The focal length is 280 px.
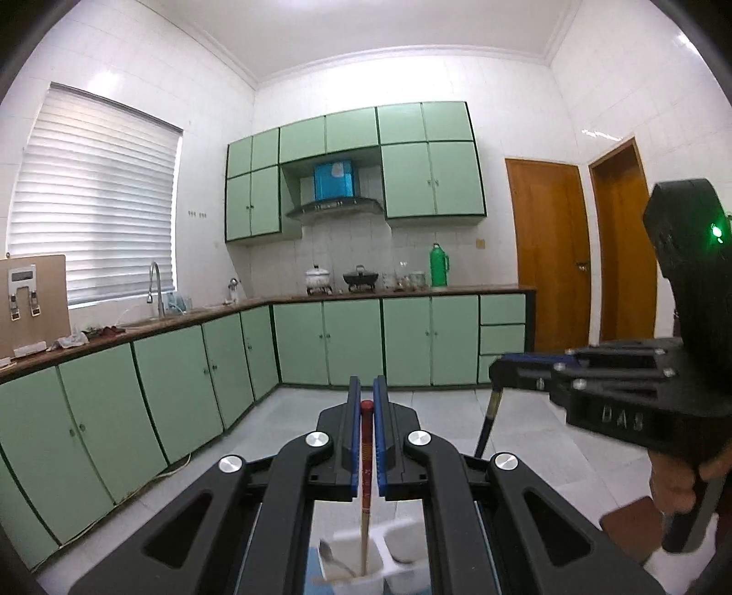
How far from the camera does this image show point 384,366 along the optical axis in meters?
2.122

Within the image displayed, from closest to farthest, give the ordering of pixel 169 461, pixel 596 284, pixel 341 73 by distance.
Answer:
pixel 169 461 → pixel 596 284 → pixel 341 73

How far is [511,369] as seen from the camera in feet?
0.477

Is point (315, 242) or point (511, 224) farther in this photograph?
point (315, 242)

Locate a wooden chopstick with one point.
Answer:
(364, 462)

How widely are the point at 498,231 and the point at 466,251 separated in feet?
1.185

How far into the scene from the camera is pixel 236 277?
2.541 m

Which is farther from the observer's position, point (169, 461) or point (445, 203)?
point (445, 203)

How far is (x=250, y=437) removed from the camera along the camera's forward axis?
1.506 meters

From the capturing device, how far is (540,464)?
1.028 meters

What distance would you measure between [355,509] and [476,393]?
1.330 metres

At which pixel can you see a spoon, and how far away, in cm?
(327,552), 23.9 cm

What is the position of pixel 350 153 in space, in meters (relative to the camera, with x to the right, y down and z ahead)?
(-0.124, -1.313, 2.063)

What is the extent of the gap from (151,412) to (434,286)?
1.963 m

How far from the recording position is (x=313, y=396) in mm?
2153

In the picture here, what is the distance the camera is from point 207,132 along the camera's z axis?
190.5 cm

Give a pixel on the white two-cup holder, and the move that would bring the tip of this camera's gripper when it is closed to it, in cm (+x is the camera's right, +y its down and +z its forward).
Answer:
(403, 536), offset (4.8, 24.8, 13.8)

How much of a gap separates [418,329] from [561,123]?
8.885ft

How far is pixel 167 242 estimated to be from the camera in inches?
66.23

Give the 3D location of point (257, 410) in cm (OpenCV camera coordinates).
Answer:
(-80.6, 73.5, 190.0)
